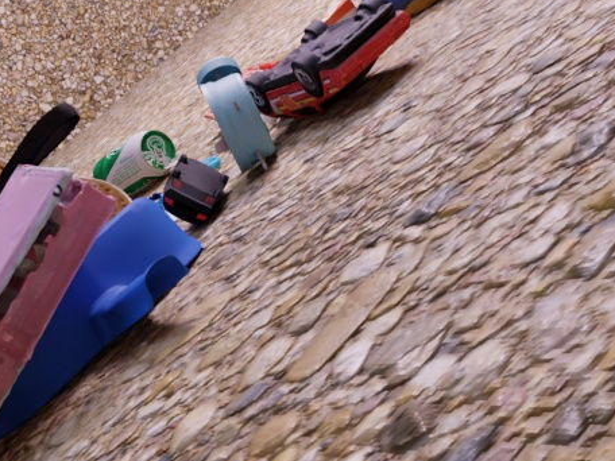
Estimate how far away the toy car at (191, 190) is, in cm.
92.2
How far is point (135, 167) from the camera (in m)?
1.27
